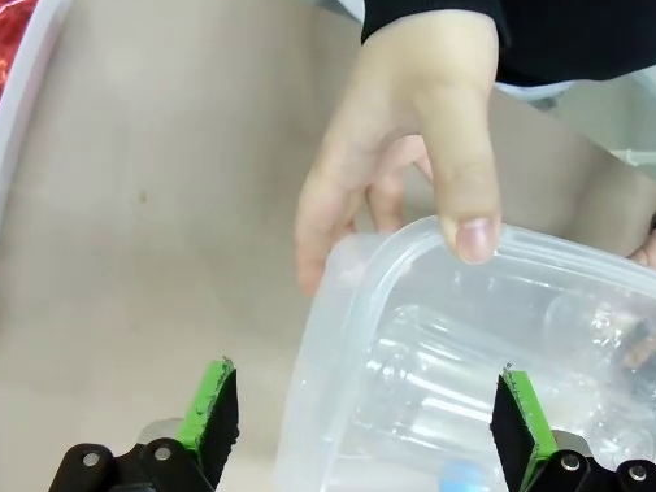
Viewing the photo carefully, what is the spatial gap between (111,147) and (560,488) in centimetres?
31.7

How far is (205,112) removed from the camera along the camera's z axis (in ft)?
1.041

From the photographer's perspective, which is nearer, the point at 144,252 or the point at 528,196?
the point at 144,252

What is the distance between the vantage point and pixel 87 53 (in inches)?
11.16

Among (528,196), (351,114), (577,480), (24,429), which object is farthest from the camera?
(528,196)

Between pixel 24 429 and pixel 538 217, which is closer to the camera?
pixel 24 429

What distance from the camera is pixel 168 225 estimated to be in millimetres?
317

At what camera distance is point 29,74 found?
267 millimetres

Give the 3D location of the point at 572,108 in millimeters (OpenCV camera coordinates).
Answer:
(771, -444, 1316)

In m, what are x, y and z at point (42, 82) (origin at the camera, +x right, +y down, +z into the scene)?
(-0.200, -0.116, 0.274)

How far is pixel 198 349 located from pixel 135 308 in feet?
0.181

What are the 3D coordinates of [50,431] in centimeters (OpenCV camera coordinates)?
(-21.4, 13.9, 29.7)

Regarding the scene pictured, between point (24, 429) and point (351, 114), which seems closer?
point (351, 114)

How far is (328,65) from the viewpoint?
0.343 m

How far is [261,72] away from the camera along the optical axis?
0.327m

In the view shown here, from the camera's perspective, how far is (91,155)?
294 millimetres

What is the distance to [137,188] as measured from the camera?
30.7cm

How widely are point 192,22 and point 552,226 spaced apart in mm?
375

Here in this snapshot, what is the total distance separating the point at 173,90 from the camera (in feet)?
1.009

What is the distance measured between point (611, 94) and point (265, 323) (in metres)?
1.584

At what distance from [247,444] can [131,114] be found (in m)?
0.265

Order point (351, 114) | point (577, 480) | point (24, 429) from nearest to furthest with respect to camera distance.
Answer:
point (577, 480)
point (351, 114)
point (24, 429)

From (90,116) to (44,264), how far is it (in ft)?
0.352
